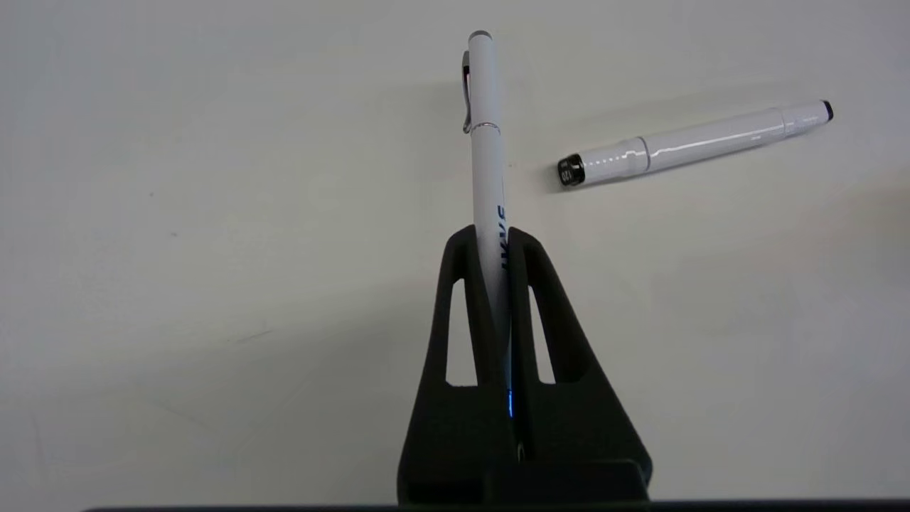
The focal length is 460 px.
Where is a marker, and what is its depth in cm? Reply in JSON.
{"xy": [658, 151], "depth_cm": 20.1}
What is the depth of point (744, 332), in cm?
22.0
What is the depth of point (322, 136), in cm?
17.8
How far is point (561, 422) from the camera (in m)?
0.08
